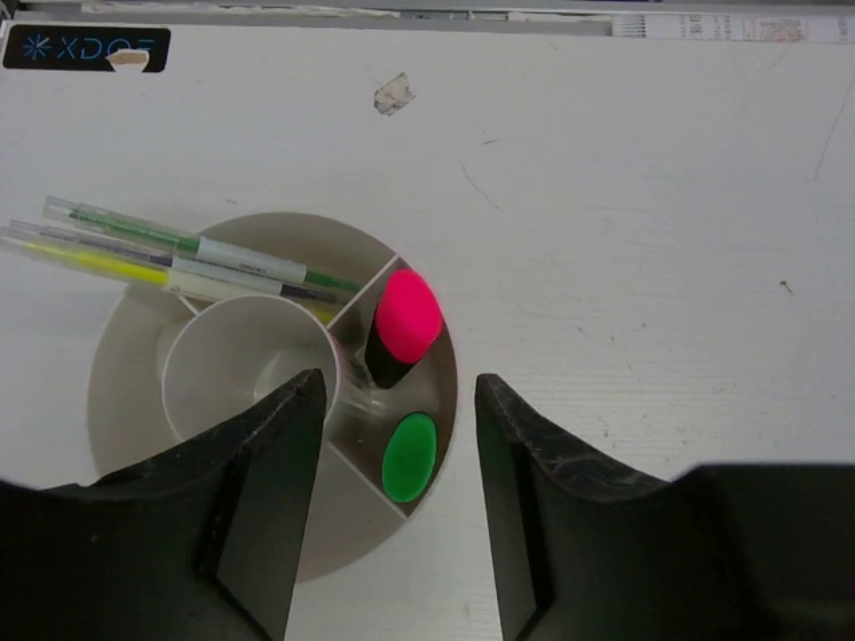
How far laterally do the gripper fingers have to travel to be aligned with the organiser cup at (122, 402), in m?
left 0.118 metres
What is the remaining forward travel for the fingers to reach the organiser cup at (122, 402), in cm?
3.0 centimetres
